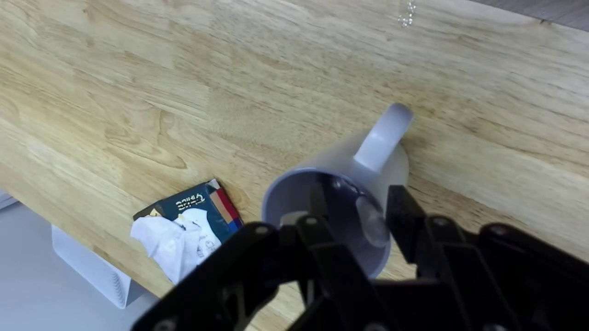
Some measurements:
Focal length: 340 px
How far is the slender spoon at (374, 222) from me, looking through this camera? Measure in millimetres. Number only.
182
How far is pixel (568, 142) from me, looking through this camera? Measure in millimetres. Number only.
242
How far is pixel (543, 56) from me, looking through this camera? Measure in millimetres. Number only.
233
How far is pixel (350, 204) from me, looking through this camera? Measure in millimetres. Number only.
306
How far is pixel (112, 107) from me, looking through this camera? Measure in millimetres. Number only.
448
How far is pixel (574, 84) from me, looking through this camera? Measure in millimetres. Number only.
231
